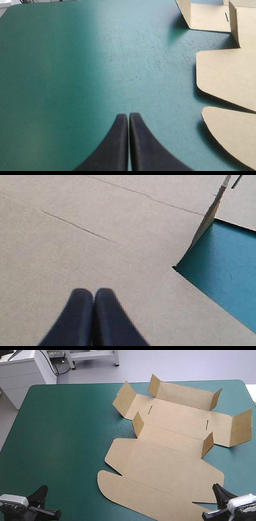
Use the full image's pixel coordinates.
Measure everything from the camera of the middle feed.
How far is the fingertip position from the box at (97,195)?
~32.5 cm.
